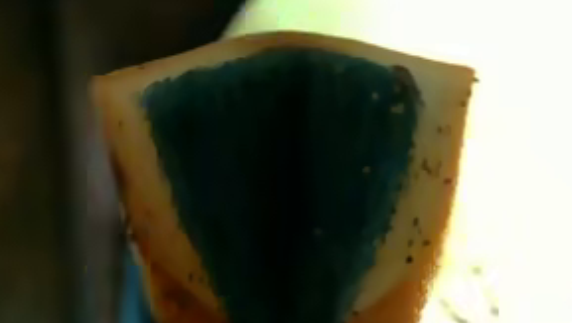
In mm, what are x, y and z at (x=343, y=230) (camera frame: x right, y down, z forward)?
(7, 8, 79)

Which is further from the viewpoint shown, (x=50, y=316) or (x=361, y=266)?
(x=50, y=316)

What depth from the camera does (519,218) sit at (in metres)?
0.23

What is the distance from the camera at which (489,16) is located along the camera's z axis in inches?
8.59

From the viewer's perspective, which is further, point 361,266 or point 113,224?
point 113,224

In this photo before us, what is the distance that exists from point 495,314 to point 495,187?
45mm

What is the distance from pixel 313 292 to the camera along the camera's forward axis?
0.08m

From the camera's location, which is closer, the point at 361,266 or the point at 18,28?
the point at 361,266

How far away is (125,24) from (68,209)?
60mm

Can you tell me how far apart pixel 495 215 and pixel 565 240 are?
30 millimetres

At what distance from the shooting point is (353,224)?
0.08 meters

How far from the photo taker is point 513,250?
0.759 feet

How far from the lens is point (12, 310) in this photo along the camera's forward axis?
199 mm

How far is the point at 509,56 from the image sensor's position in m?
0.22

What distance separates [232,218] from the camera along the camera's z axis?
77mm

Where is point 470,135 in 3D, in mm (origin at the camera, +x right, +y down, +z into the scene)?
(63, -9, 222)
